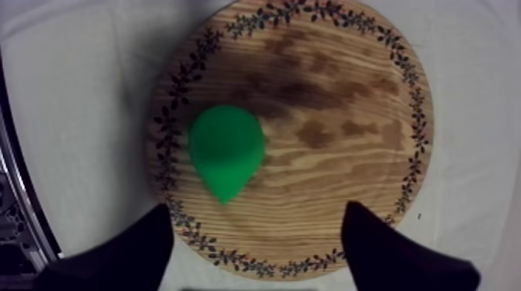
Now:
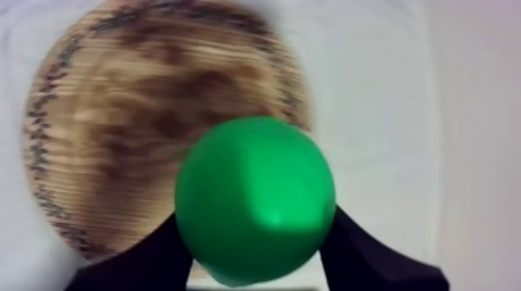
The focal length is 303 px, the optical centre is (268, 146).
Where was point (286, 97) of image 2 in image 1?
[414, 111]
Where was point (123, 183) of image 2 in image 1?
[258, 191]
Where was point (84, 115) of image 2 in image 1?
hidden
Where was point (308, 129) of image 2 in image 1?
[429, 141]
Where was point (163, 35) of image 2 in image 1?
[310, 41]
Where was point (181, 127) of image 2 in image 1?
[321, 137]
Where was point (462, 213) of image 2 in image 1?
out of view
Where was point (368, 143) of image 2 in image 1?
[467, 153]
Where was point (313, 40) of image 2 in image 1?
[439, 56]
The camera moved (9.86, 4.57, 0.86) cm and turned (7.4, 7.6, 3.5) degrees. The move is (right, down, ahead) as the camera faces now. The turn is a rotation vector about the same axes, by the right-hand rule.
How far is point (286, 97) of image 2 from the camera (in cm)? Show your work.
In image 1: (414, 111)
Lens distortion: too large to triangulate
Estimated depth ≈ 31.4 cm
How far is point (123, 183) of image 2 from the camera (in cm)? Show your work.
In image 1: (258, 191)
Lens distortion: too large to triangulate
Estimated depth ≈ 27.2 cm
